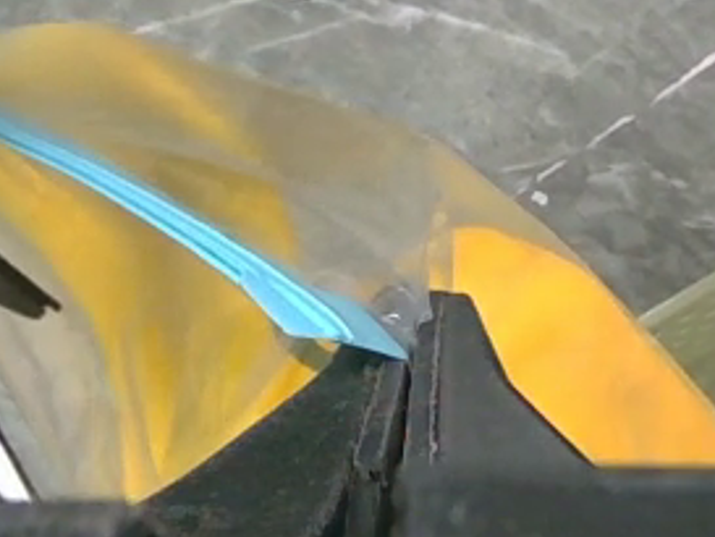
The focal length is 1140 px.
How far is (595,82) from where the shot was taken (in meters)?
0.54

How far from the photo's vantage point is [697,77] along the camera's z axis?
0.54 meters

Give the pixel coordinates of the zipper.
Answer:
(127, 195)

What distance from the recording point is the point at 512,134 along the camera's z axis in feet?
1.77

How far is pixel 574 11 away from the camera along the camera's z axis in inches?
22.06

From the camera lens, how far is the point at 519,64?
0.55 meters

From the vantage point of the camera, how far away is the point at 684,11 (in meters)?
0.55

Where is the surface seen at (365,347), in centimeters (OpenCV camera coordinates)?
(0.1, 0.8, 11.9)

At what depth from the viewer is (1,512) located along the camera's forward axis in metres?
0.04

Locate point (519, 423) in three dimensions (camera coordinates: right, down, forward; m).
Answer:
(0.014, 0.013, 0.096)

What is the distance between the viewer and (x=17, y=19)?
1.939 feet
